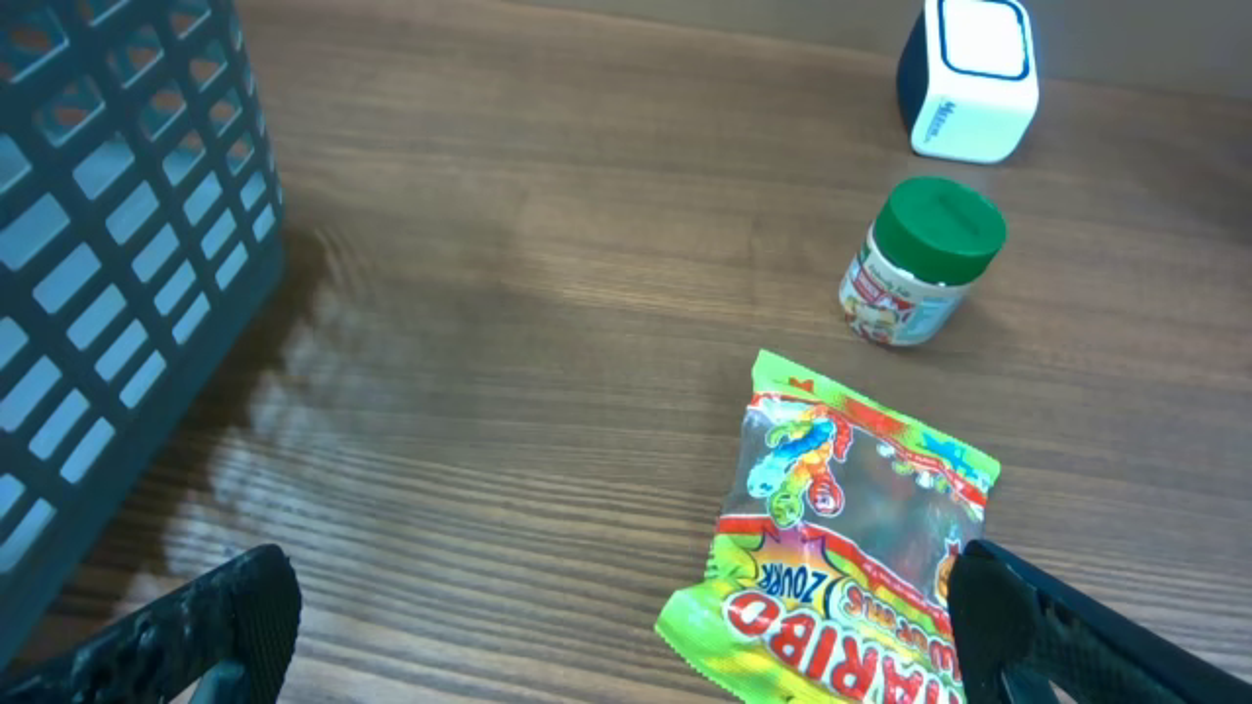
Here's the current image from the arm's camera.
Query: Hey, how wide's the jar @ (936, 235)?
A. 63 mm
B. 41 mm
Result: A.
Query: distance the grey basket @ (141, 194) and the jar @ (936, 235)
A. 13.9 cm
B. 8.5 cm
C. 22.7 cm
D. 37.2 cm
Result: D.
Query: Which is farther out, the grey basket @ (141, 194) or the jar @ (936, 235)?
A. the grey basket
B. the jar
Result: B.
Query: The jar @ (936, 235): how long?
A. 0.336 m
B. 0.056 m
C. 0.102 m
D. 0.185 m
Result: C.
